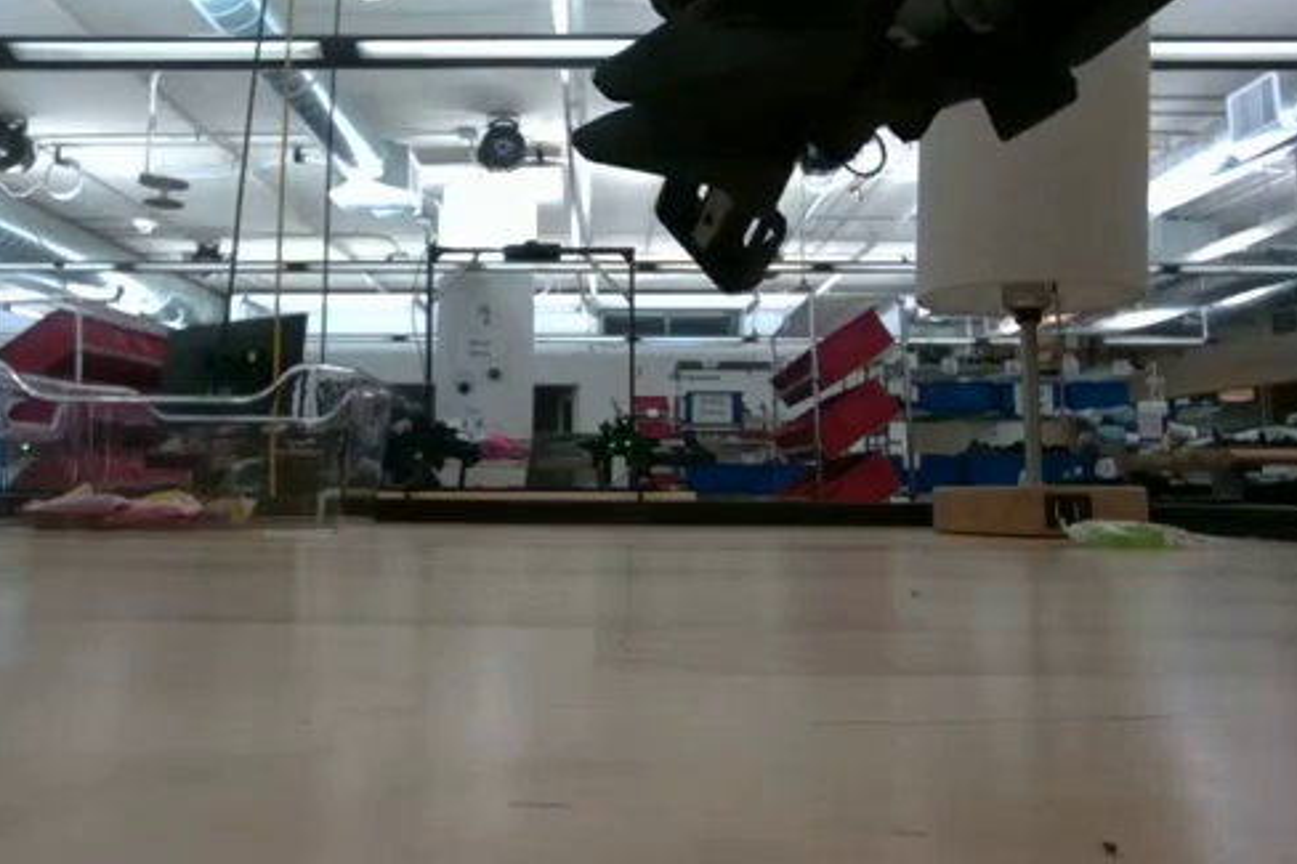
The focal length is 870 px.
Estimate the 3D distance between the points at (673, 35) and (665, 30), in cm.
0.3
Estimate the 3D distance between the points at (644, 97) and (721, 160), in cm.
4.0
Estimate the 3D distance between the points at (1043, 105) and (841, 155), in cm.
10.6
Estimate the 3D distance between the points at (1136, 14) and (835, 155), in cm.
14.7
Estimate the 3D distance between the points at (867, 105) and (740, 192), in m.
0.051
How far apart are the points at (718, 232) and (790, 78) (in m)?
0.103
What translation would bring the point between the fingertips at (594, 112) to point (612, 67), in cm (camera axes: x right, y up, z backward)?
0.5, 1.1, 0.8
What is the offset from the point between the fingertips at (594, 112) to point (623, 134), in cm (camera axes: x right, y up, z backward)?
0.9, -0.3, -1.1
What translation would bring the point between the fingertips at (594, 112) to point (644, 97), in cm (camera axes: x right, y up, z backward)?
1.5, 0.3, 0.6
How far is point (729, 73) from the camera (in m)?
0.252
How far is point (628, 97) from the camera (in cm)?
25.1
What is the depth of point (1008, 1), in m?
0.317
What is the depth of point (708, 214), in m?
0.351
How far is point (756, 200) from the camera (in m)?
0.302
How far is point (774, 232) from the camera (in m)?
0.332
